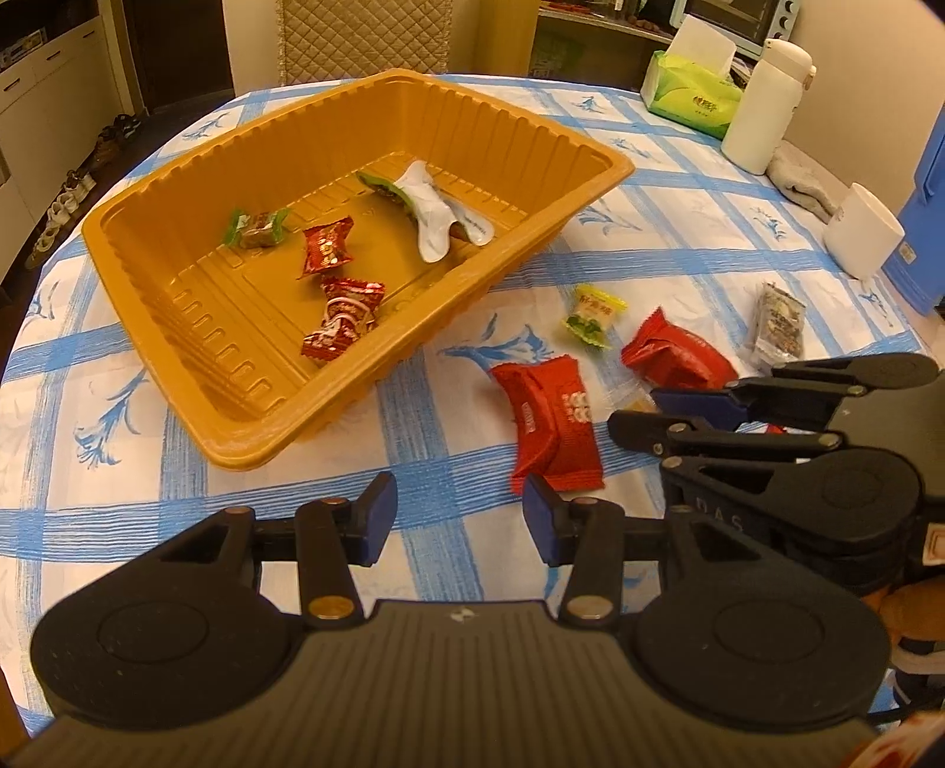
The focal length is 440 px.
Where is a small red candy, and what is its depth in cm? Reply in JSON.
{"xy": [546, 393], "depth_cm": 18.4}
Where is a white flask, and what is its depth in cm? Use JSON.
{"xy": [775, 100], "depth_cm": 33.6}
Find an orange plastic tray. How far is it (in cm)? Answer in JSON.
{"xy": [218, 321], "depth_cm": 22.0}
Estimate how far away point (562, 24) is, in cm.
98.5
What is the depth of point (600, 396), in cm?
21.7
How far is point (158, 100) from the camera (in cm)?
198.5
